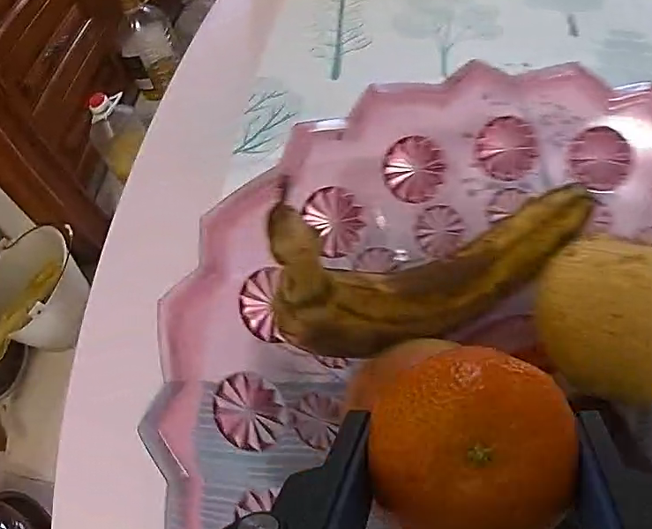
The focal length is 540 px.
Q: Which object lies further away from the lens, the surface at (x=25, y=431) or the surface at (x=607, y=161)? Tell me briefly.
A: My answer is the surface at (x=25, y=431).
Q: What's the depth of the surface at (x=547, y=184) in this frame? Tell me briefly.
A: Depth: 22.7 centimetres.
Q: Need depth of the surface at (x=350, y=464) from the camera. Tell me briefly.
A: Looks like 9.9 centimetres.
